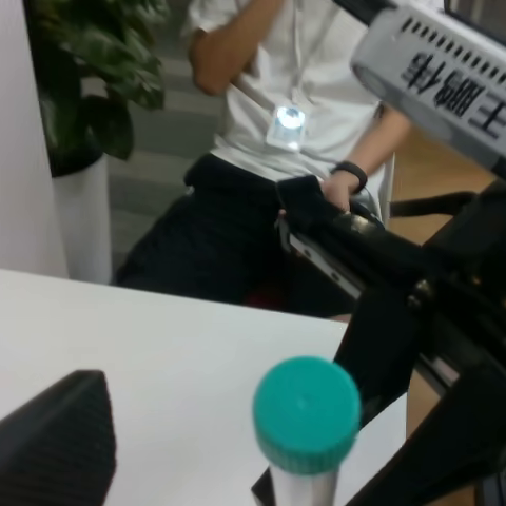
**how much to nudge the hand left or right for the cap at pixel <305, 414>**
Left 1.0 cm

